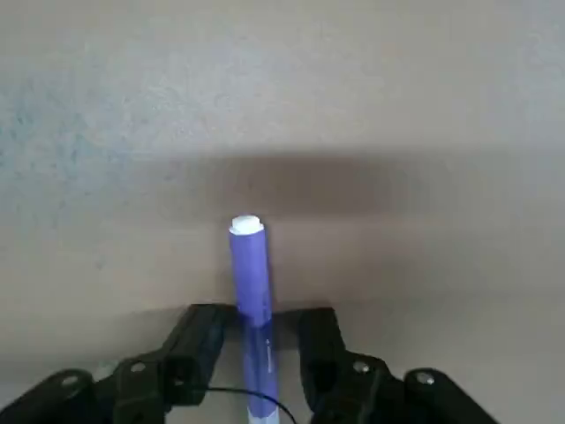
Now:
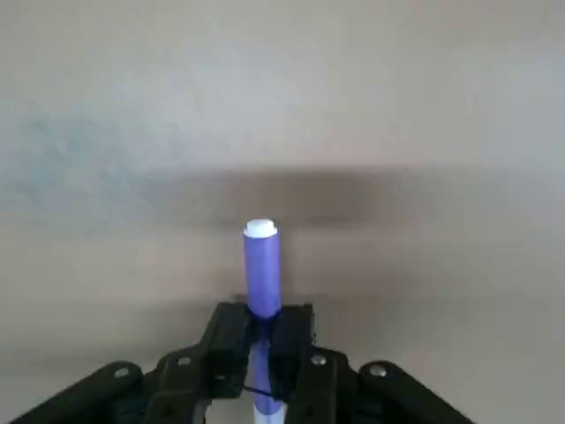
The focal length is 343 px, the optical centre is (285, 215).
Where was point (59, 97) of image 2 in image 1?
[5, 61]
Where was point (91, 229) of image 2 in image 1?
[51, 220]
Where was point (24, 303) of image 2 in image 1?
out of view
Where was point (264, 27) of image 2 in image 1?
out of view
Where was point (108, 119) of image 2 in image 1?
[66, 88]
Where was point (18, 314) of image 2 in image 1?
out of view
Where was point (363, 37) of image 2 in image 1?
out of view
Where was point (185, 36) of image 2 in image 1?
out of view
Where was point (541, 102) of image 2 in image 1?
out of view
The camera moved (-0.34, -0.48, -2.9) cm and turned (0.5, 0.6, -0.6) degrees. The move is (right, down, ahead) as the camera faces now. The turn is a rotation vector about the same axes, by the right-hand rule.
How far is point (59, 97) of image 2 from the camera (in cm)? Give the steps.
Same point in image 1: (5, 61)
Lens distortion: small
With the camera's turn undone = (5, 61) rotated by (-0.5, -0.6, 0.6) degrees = (2, 60)
Shift in x = 2 − 59 = -57 px
Pixels from centre = 2 − 285 = -283 px
Depth = (focal length × move right − pixels from centre × move ahead) / shift = (343 × (-0.34) − (-283) × (-2.9)) / (-57) = (-116.62 − 820.7) / (-57) = -937.32 / (-57) = 16.4 cm
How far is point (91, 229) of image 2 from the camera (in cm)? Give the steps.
Same point in image 1: (51, 220)
Lens distortion: small
With the camera's turn undone = (51, 220) rotated by (-0.5, -0.6, 0.6) degrees = (46, 221)
Shift in x = 46 − 91 = -45 px
Pixels from centre = 46 − 285 = -239 px
Depth = (focal length × move right − pixels from centre × move ahead) / shift = (343 × (-0.34) − (-239) × (-2.9)) / (-45) = (-116.62 − 693.1) / (-45) = -809.72 / (-45) = 18.0 cm
